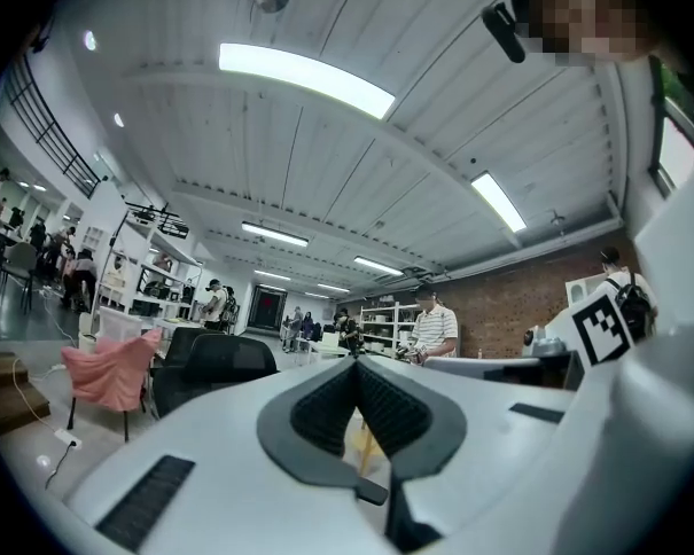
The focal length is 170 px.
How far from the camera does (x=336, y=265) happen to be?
4.84 m

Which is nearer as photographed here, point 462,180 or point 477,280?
point 462,180

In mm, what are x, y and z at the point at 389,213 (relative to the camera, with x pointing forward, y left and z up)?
(2487, -644, 967)

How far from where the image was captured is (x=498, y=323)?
101.02 inches

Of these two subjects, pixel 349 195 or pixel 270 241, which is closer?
pixel 349 195

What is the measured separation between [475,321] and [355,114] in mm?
3886

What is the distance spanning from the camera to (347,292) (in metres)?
5.18

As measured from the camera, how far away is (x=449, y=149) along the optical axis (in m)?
1.31

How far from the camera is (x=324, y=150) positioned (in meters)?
1.59

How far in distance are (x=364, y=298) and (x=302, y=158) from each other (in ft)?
13.39

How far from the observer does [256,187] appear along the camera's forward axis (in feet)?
7.25

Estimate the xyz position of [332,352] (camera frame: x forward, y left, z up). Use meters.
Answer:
(2.735, 0.247, -1.241)

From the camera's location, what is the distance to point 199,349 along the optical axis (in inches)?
17.88

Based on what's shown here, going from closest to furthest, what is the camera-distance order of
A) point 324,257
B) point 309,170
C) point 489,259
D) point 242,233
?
1. point 309,170
2. point 489,259
3. point 242,233
4. point 324,257

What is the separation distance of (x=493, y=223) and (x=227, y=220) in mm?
4737

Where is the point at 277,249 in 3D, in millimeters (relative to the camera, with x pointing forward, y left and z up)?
(4333, 1837, 731)

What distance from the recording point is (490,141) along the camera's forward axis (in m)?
1.08

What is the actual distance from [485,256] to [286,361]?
5409mm

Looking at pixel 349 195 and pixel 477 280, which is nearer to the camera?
pixel 349 195

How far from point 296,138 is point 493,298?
405.4cm

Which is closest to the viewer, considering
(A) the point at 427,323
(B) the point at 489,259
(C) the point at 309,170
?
(A) the point at 427,323

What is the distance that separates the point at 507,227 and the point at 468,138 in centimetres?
144.7

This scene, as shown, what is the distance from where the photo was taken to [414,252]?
3.55 meters
